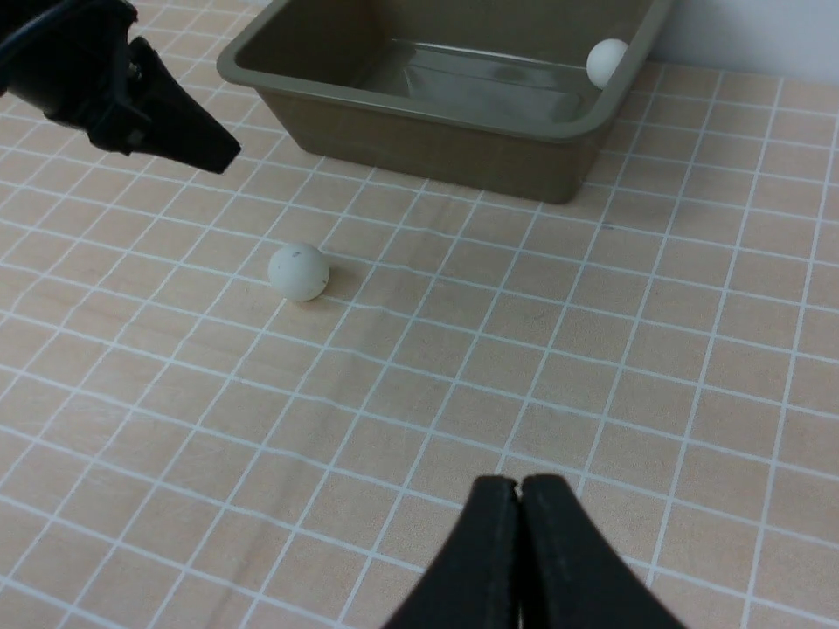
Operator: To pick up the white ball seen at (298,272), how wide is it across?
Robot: approximately 4.2 centimeters
